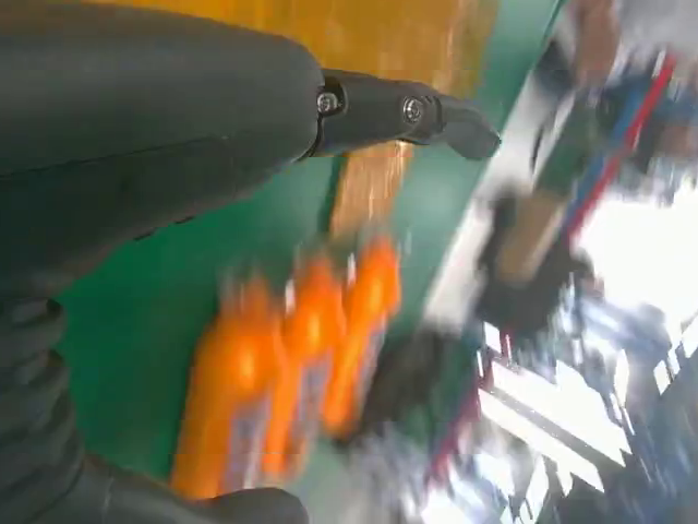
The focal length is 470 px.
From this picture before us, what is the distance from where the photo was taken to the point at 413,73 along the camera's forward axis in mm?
442

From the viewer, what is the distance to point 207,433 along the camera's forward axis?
40.2 cm

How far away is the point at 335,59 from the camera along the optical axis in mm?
343

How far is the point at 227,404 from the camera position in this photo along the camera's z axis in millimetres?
389
